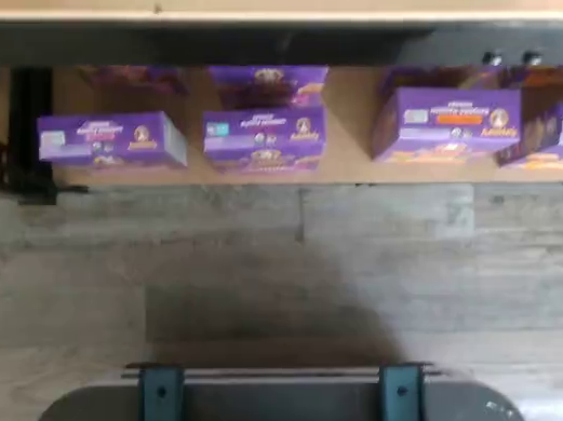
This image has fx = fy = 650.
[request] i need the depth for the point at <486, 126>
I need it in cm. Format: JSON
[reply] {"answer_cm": 73.7}
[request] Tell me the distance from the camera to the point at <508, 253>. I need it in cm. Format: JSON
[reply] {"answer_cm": 99.9}
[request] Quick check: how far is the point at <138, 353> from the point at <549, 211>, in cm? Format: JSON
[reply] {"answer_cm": 66.6}
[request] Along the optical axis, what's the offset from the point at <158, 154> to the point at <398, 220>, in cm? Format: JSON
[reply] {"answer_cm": 24.0}
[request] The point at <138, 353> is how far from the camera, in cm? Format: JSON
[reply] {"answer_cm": 99.5}
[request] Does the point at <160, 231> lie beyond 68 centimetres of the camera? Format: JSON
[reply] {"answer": true}
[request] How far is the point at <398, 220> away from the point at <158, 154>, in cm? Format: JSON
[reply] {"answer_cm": 41.2}
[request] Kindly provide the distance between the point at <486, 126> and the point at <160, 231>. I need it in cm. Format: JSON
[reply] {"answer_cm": 51.5}
